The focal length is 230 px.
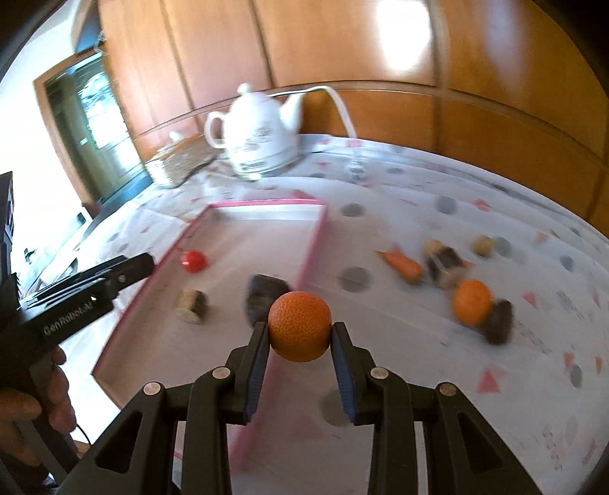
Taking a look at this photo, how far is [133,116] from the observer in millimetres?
873

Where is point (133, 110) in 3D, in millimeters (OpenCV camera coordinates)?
(-912, -852, 833)

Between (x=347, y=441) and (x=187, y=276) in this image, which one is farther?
(x=187, y=276)

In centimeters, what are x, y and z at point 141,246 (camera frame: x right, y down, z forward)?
(-29.0, -3.5, 36.4)

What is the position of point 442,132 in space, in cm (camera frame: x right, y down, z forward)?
(26.3, -24.3, 32.0)

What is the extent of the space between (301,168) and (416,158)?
0.725 feet

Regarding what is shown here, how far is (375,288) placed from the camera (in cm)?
21.3

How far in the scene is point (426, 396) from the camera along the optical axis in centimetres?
6.5

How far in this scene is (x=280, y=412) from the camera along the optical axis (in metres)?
0.149

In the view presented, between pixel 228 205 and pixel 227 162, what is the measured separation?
0.292 m

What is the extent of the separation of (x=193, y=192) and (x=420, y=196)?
449 millimetres

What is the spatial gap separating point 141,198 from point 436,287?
748 mm

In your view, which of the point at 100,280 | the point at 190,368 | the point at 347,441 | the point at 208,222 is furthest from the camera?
the point at 208,222

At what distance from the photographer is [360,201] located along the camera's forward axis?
303 millimetres

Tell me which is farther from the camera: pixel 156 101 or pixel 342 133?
pixel 156 101

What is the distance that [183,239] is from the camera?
292mm

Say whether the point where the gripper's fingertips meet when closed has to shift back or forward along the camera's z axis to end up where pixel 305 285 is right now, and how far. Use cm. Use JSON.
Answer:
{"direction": "forward", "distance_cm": 9.7}

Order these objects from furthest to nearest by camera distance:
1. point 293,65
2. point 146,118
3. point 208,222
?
point 146,118 → point 293,65 → point 208,222

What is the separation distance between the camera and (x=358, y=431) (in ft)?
0.429

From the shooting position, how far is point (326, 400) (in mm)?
151

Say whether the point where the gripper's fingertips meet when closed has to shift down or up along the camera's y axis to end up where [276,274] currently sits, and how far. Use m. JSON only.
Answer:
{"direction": "up", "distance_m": 0.027}

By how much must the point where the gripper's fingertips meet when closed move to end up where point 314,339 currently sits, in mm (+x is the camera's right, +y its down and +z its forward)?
(7, -1, -20)

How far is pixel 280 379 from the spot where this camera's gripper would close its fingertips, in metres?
0.067

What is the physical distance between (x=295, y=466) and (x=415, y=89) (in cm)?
53.1

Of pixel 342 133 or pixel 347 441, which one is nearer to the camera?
pixel 347 441

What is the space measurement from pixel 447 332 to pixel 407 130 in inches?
14.87

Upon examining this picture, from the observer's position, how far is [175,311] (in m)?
0.233
